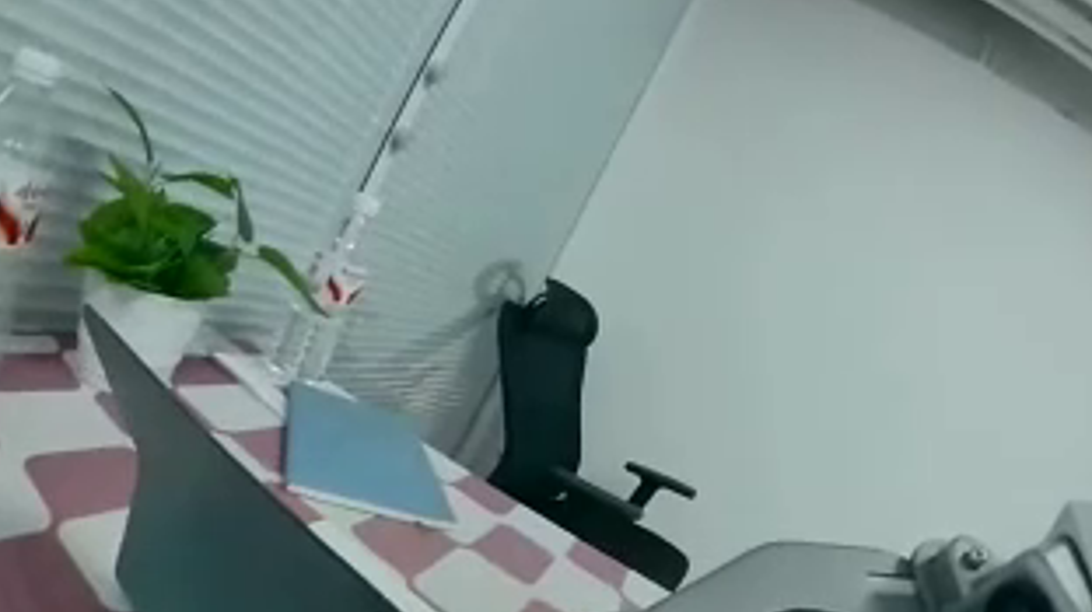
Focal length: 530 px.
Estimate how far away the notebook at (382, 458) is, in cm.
51.2
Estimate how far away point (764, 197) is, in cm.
163.4
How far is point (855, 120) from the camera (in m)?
1.559
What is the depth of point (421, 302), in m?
1.060
